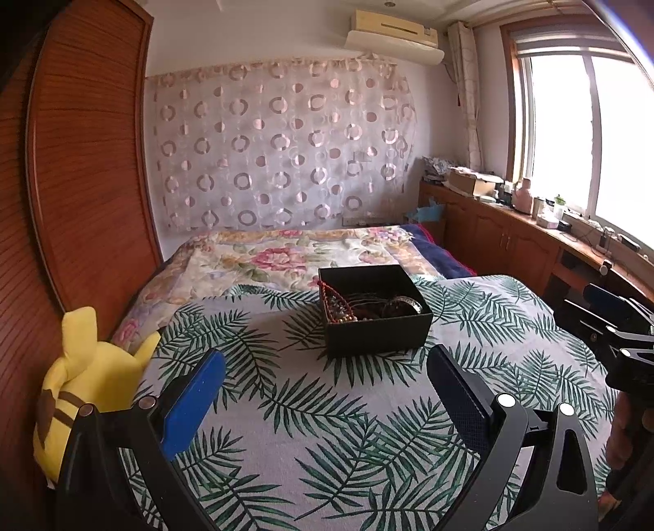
how much further is the surface at (422,265) than the black open box at (378,327) from the cam
Measure in millimeters.
=> 848 millimeters
Can you tell how far the wooden counter at (531,228) is from the camera? Measure in millimeters.
=> 1048 millimeters
farther from camera: the floral quilt at (286,257) than the palm-leaf cloth at (311,421)? Answer yes or no.
=> yes
Say whether the surface at (147,404) is located less than 45 millimeters from the camera that shot this. Answer yes or no.
=> no
Would you say the surface at (350,471) is behind the surface at (394,340), depth-wise, from the camera's view? Answer yes or no.
=> no
How much distance lies between the wooden counter at (531,228) and the surface at (394,340), point to point? Measure in millimeters.
=> 1363 millimeters
I'm trying to figure out how much farther back the surface at (290,235) is than the surface at (178,289). Any idea? Measure in millimeters.
=> 591 millimeters
